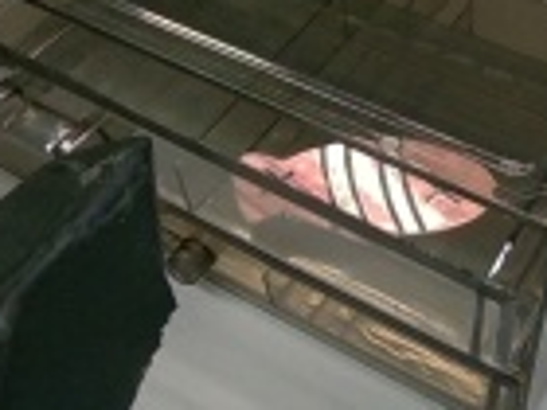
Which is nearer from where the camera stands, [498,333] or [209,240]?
[498,333]

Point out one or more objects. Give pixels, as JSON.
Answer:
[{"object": "small knob", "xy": [185, 255]}]

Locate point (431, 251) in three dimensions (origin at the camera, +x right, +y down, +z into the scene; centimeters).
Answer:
(3.4, 1.0, 17.9)

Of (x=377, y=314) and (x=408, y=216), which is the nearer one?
(x=408, y=216)

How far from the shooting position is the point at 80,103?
228mm

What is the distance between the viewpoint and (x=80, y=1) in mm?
200

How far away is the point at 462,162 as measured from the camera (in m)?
0.16

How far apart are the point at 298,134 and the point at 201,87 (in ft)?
0.09

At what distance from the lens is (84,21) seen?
19.6cm

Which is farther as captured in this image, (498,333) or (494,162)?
(498,333)

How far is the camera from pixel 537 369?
0.20 m

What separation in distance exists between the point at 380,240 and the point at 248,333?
0.307 feet

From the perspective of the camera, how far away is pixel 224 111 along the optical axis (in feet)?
0.64

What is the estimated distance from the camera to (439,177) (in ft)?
0.52

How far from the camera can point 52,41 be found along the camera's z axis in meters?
0.22

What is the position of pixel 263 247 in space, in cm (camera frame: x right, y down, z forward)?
(-0.1, 1.1, 22.9)

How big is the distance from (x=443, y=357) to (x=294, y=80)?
8.4cm

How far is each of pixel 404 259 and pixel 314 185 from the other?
0.03 metres
